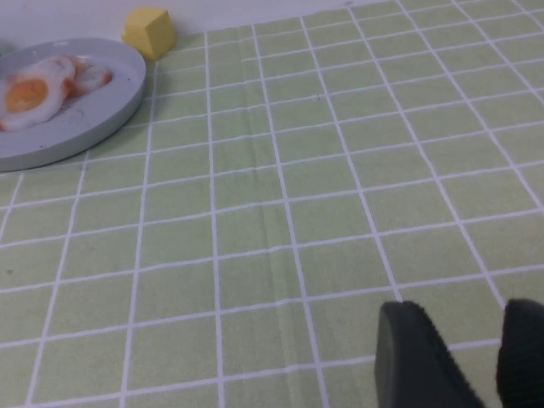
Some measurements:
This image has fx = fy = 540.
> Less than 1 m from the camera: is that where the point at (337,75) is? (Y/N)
Y
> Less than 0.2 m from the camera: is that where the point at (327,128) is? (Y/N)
N
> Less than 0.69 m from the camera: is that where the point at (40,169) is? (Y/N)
Y
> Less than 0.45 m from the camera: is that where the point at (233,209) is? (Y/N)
Y
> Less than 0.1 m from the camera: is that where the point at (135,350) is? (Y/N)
N
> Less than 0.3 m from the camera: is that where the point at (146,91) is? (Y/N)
N
